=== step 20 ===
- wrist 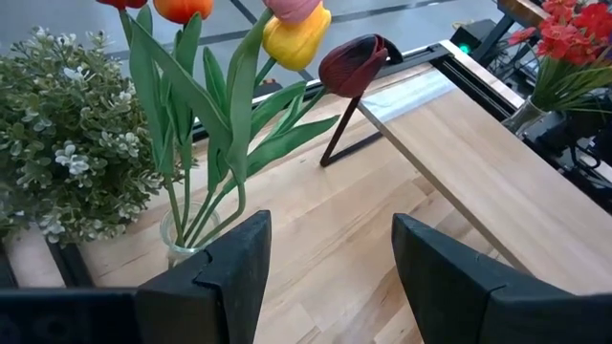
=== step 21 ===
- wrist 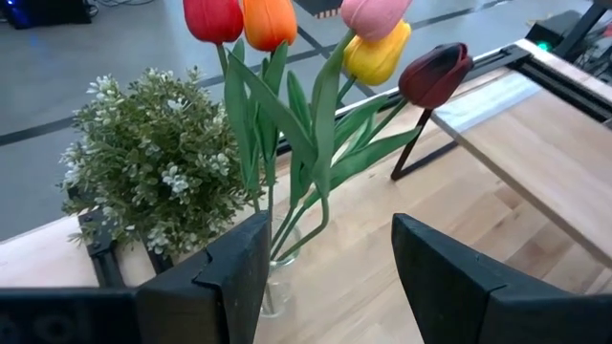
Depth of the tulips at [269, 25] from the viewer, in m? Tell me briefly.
It's about 0.180 m away.
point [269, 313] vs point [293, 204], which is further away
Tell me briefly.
The more distant is point [269, 313].
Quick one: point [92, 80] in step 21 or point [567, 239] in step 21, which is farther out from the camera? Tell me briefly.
Point [92, 80] in step 21, it's more distant.
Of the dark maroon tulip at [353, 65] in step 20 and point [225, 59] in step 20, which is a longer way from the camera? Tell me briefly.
Point [225, 59] in step 20 is farther.
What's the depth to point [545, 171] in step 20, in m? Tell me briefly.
Around 0.422 m.
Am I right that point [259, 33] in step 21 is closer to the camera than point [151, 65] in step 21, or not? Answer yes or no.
yes
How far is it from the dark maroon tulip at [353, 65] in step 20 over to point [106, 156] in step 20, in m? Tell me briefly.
Around 0.196 m, point to point.
